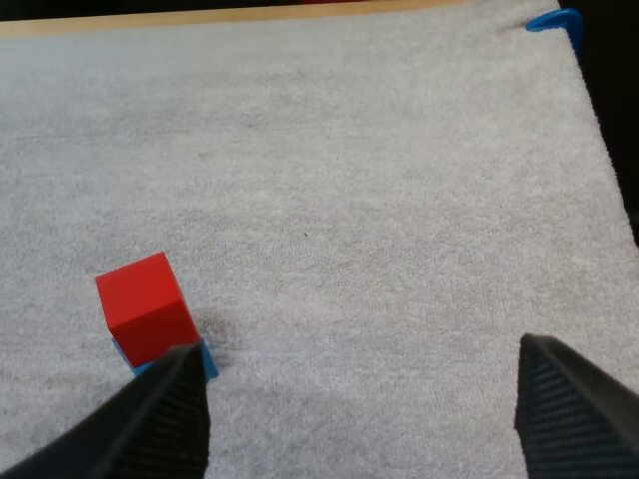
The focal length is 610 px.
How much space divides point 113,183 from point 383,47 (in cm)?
29.0

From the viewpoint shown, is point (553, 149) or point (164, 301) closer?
point (164, 301)

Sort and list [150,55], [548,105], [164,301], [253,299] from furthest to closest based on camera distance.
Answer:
[150,55], [548,105], [253,299], [164,301]

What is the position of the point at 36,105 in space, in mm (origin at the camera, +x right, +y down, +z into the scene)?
(-282, -140, 597)

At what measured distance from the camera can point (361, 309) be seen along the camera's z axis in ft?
1.28

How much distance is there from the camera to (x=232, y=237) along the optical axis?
447 mm

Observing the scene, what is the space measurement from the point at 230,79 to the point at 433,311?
13.13 inches

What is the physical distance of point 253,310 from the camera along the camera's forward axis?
39.9cm

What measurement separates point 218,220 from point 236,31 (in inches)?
11.31

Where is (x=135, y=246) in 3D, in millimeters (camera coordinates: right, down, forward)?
(-141, -1, 450)

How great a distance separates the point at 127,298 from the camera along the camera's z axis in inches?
12.58

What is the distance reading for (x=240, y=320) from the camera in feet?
1.29

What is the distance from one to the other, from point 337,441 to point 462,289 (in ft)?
0.42

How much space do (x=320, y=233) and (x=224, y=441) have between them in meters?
0.16

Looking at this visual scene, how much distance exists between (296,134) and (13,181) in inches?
9.56

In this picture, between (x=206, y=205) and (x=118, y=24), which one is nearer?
(x=206, y=205)

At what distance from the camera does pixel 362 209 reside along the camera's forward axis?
0.45 m

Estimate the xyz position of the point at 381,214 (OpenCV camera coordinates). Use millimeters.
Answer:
(41, -26, 447)

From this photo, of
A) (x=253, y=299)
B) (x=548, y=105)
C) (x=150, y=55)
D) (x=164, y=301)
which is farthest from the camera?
(x=150, y=55)

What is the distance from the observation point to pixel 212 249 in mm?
440

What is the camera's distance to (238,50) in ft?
2.06

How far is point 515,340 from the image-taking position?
0.36 metres

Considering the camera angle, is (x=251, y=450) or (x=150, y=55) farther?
(x=150, y=55)
